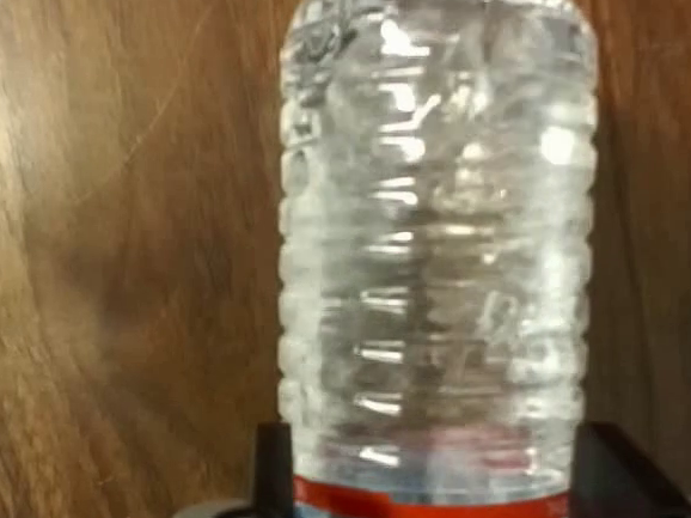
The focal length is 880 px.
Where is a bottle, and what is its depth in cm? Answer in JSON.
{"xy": [441, 53], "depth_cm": 14.2}
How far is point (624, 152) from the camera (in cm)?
21.7
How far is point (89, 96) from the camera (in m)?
0.20
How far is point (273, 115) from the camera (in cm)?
20.8
